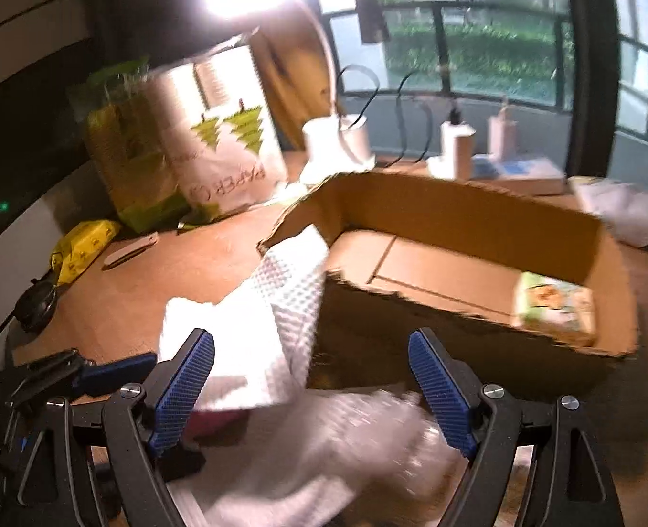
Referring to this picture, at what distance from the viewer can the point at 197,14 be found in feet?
0.975

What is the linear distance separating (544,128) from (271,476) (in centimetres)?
59.7

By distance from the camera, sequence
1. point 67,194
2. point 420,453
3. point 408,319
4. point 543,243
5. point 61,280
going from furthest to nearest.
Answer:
point 67,194
point 61,280
point 543,243
point 408,319
point 420,453

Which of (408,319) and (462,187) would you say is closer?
(408,319)

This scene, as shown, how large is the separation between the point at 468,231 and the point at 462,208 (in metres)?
0.022

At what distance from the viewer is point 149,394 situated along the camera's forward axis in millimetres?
69

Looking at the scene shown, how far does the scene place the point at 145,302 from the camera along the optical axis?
11.12 inches

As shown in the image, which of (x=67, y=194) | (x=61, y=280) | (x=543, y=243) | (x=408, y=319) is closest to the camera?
(x=408, y=319)

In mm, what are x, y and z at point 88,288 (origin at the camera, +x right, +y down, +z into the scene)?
(-334, 40, 320)

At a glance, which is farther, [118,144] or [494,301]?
[118,144]

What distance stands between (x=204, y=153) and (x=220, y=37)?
212 mm

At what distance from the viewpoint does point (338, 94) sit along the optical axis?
0.396 m

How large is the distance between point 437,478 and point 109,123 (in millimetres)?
483

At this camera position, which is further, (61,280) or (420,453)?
(61,280)

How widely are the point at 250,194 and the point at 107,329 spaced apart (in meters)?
0.248

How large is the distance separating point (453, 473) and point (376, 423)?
2.12 inches

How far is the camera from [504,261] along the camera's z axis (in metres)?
0.228

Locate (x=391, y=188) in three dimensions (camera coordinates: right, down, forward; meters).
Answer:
(0.062, -0.068, 0.259)

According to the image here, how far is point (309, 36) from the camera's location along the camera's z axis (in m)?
0.326

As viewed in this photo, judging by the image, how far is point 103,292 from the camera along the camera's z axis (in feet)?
1.009

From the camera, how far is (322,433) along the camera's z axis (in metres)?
0.147

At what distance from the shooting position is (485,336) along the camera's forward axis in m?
0.134

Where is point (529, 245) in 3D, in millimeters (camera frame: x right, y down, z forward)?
(176, -13, 206)
